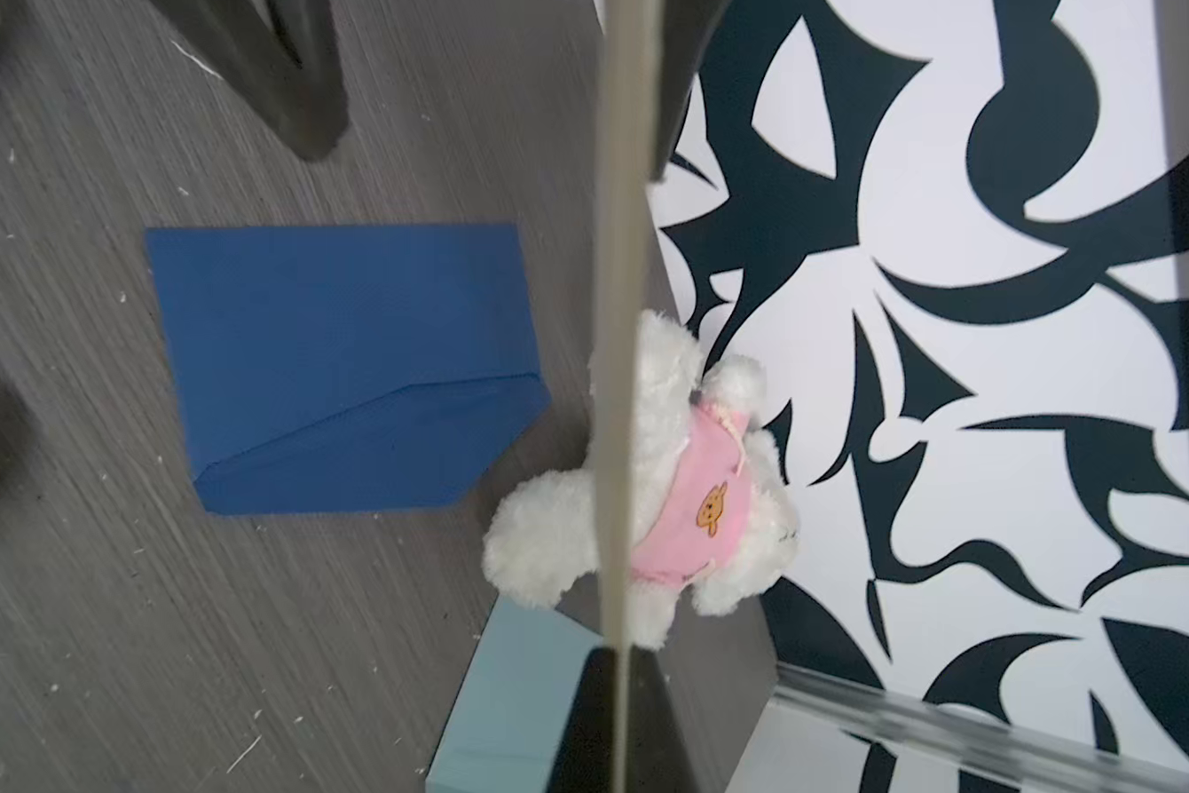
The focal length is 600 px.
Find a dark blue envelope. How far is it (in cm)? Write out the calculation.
Position in the image: (356, 368)
Edge pixels: (173, 372), (539, 364)
Size in the image = √((539 − 173)² + (372 − 364)²) = 366 px
Physical size ≈ 21.1 cm
Depth = focal length × physical size / size in the image = 600 × 21.1 / 366 = 34.6 cm
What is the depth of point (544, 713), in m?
0.417
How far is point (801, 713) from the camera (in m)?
0.707
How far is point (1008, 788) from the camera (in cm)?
58.0
